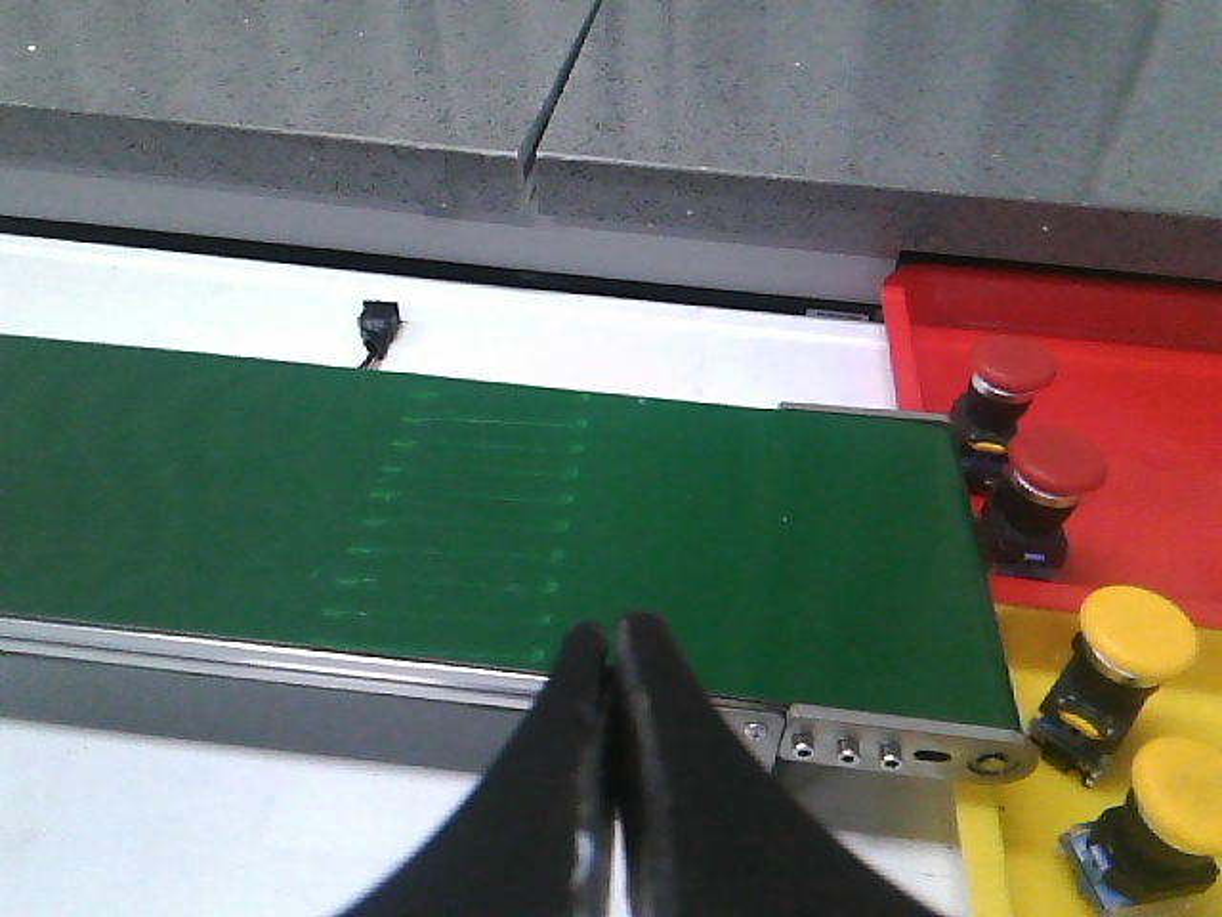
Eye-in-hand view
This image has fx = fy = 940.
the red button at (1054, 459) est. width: 36mm.
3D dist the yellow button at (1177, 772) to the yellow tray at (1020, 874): 78mm.
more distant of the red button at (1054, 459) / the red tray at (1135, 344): The red tray.
